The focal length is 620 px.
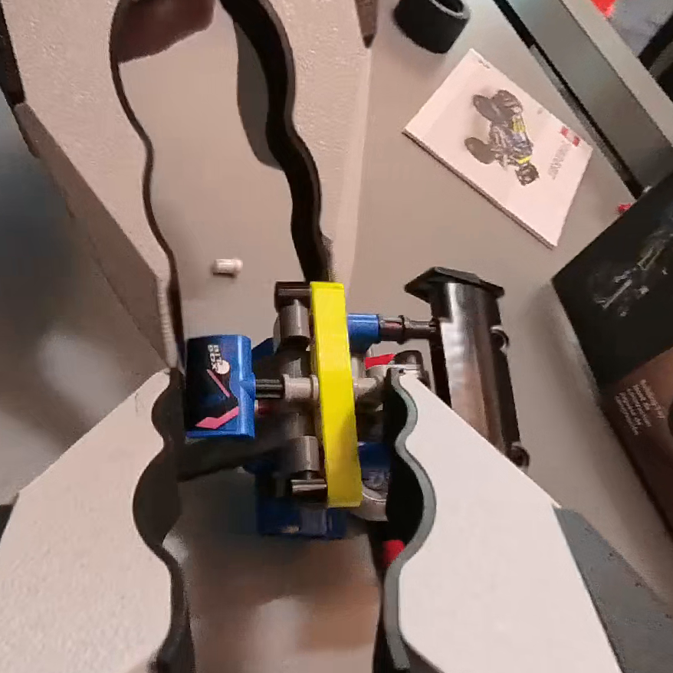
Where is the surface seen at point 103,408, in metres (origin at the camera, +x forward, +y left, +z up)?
(0.178, 0.071, -0.023)

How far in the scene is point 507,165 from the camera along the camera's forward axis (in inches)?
15.28

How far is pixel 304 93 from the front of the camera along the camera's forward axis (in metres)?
0.149

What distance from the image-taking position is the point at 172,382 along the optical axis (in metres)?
0.120

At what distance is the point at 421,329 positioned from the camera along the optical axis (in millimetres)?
159

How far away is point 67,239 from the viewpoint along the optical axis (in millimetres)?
208

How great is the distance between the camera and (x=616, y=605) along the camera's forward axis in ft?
0.246

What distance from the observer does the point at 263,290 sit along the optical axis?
0.238 metres

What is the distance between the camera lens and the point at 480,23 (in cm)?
49.6

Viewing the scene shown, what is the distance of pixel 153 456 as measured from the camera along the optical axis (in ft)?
0.319
